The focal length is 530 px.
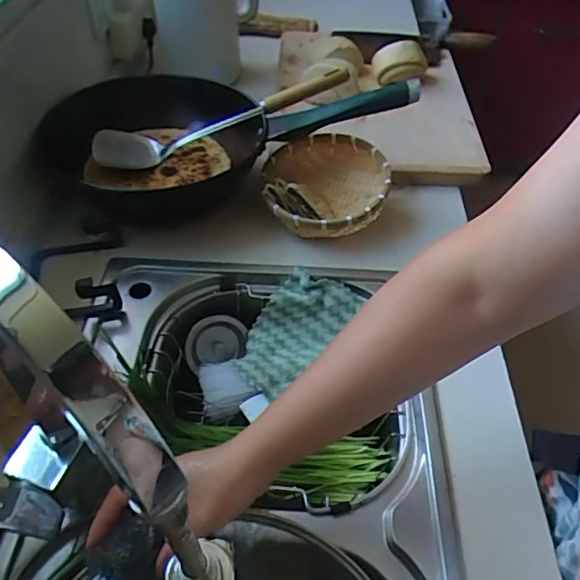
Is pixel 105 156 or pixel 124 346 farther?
pixel 105 156

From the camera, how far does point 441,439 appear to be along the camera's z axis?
0.53 metres

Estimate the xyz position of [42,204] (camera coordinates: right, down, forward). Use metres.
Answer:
(-0.309, -0.107, 0.667)

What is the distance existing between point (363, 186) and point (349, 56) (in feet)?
1.32

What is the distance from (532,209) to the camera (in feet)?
1.01

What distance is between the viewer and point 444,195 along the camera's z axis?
797mm

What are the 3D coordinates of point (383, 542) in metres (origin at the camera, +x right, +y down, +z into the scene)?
(0.086, 0.230, 0.486)

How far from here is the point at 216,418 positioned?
632mm

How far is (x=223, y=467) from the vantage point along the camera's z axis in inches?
15.88

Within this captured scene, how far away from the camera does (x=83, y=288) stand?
0.59 meters

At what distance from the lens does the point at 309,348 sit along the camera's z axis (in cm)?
66.4

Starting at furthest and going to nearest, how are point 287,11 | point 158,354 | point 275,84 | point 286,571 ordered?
1. point 287,11
2. point 275,84
3. point 158,354
4. point 286,571

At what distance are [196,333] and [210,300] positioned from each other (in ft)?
0.15

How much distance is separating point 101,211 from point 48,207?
0.07m

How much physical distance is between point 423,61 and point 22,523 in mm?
997

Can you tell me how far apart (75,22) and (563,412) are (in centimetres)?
86.3

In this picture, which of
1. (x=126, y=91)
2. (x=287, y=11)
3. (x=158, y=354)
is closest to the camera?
(x=158, y=354)

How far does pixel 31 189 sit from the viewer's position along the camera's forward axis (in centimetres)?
65.5

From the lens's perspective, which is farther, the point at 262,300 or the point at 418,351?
the point at 262,300

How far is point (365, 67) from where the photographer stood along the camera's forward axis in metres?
1.05

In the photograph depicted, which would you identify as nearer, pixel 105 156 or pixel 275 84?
pixel 105 156

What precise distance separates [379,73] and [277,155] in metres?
0.35

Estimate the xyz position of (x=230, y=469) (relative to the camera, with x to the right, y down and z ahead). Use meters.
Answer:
(-0.044, 0.134, 0.399)
